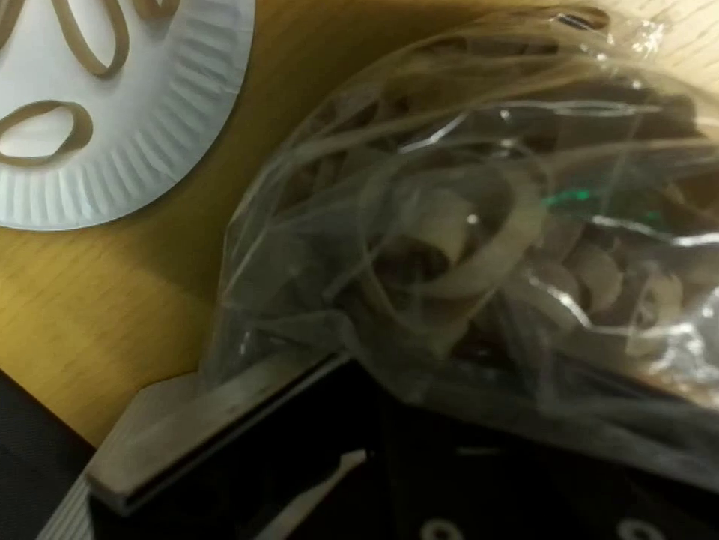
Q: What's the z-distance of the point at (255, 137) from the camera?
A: 24.9 cm.
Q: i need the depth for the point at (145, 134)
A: 24.4 cm.
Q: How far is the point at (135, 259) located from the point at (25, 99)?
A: 9.1 cm.
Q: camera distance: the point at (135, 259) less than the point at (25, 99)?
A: No.
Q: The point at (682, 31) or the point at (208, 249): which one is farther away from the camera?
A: The point at (208, 249).
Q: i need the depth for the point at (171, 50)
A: 22.8 cm.
